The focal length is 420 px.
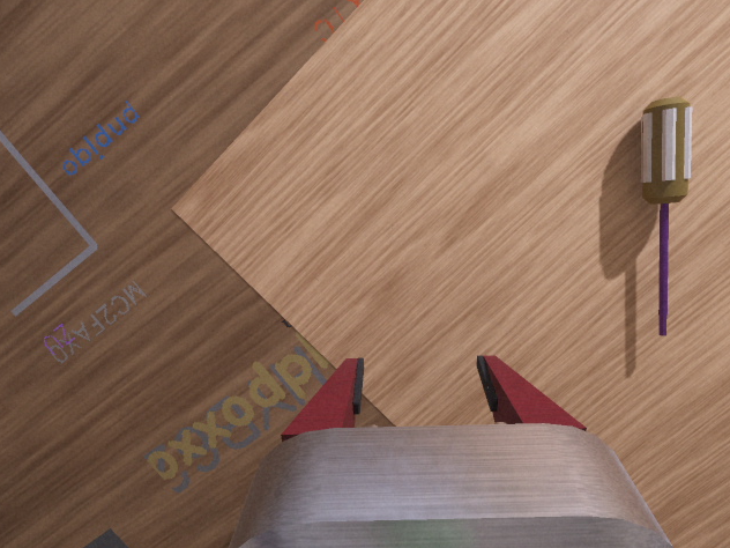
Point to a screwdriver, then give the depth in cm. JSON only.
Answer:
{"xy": [665, 172], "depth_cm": 17.1}

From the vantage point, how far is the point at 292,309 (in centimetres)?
21.5

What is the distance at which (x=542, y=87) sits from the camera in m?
0.187

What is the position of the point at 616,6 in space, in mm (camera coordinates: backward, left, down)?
(-178, -111, -118)

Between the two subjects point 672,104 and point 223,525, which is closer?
point 672,104

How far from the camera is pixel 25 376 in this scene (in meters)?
0.235

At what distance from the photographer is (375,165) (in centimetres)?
19.9

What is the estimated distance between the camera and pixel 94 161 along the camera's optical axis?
0.212 meters

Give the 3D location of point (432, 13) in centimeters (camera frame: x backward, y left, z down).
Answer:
(-18.6, -3.0, -11.6)

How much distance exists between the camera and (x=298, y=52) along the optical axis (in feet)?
0.637

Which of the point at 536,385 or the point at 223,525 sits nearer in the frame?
the point at 536,385

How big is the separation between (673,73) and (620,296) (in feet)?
0.342

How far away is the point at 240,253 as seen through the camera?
21.3cm

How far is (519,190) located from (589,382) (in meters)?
0.105

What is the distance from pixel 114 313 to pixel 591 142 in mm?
250

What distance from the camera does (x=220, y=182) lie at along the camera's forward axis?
0.680ft

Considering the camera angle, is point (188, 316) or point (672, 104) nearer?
point (672, 104)

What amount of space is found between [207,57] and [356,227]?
0.103 m
